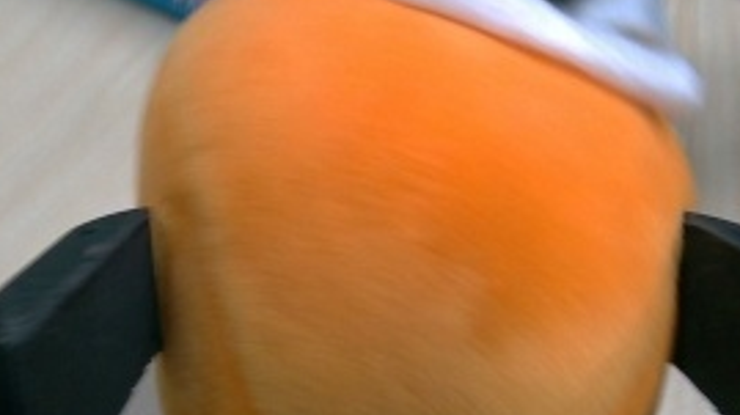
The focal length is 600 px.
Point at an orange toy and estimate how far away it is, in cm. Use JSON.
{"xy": [416, 196], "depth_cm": 7.3}
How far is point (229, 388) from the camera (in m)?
0.074
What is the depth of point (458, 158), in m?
0.083
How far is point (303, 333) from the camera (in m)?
0.071
